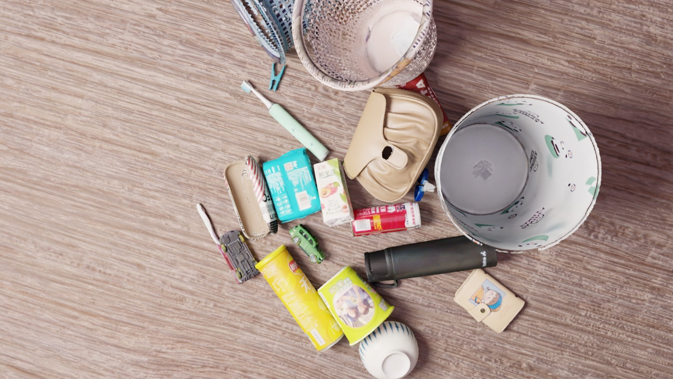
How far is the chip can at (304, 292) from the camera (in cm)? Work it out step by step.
Edge pixels: (269, 254), (333, 345)
True size across the line of sight: about 21.9 cm
Size in pixels = sqrt((333 - 269)^2 + (345 - 254)^2) = 111 px
Focal length: about 480 px
Distance from the camera = focal length * true size / size in pixels = 480 * 21.9 / 111 = 94.7 cm
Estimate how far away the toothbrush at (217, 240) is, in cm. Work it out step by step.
Edge pixels: (197, 203), (240, 283)
True size across the line of sight: about 18.6 cm
Size in pixels = sqrt((240 - 197)^2 + (283 - 203)^2) = 91 px
Distance from the camera = focal length * true size / size in pixels = 480 * 18.6 / 91 = 98.1 cm
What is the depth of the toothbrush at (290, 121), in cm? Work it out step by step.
Edge pixels: (243, 80), (326, 157)
True size across the line of sight: about 22.3 cm
Size in pixels = sqrt((326 - 243)^2 + (157 - 80)^2) = 113 px
Distance from the camera = focal length * true size / size in pixels = 480 * 22.3 / 113 = 94.7 cm
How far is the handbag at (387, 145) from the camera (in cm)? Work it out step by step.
Edge pixels: (414, 92), (371, 195)
True size across the line of sight: about 20.4 cm
Size in pixels = sqrt((414 - 371)^2 + (195 - 92)^2) = 112 px
Distance from the camera = focal length * true size / size in pixels = 480 * 20.4 / 112 = 87.4 cm
